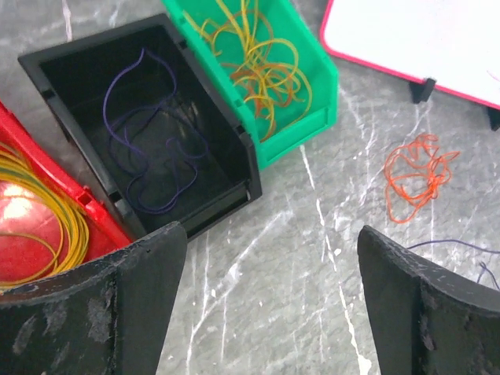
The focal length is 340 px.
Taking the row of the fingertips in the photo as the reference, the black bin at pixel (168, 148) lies above it.
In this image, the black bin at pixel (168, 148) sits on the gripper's left.
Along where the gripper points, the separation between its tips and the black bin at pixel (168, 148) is 0.167 meters.
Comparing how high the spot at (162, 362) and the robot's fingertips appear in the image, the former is lower.
